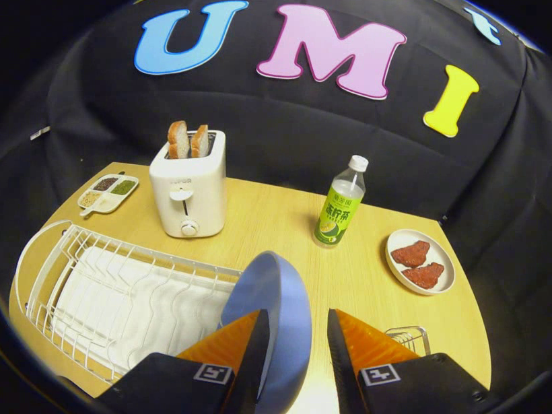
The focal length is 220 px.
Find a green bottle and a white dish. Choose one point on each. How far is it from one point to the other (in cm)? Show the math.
Green bottle: at (345, 195), depth ≈ 34.1 cm
White dish: at (402, 239), depth ≈ 48.5 cm
Gap in the image plane ≈ 19.1 cm
Depth gap = 48.5 - 34.1 = 14.4 cm
Distance = sqrt(gap in the image plane^2 + depth gap^2) = sqrt(19.1^2 + 14.4^2) = 23.9 cm
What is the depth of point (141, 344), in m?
0.19
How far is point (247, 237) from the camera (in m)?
0.40
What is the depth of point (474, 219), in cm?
69.6
